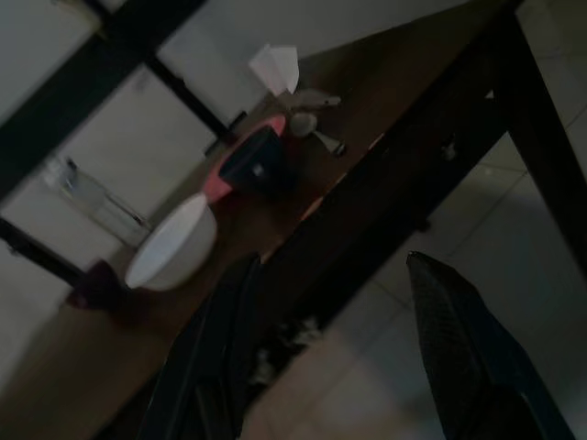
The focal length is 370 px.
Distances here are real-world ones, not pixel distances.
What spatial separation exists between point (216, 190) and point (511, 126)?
427 mm

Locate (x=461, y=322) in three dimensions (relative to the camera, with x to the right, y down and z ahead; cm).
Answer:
(3.6, 2.2, 7.8)

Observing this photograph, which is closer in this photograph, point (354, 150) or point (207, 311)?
point (207, 311)

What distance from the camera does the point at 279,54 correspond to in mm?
764

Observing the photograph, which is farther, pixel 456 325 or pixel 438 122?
pixel 438 122

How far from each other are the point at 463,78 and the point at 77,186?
0.729 metres

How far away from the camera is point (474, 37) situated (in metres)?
0.340

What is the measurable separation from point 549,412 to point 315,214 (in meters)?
0.285

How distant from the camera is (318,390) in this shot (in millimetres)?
979

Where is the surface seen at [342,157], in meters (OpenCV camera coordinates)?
(0.051, -0.059, 0.374)

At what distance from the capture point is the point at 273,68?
2.614 ft

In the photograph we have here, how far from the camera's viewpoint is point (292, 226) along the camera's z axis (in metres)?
0.348

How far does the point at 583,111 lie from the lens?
1.051 metres

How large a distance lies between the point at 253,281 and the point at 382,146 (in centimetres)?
27.9

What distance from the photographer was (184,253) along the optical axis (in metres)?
0.419

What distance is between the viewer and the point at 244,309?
8.4 cm

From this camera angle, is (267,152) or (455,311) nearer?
(455,311)

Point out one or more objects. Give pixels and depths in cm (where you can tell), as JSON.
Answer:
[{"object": "bowl", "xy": [171, 254]}, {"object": "cup", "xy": [257, 165], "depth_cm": 39.6}]
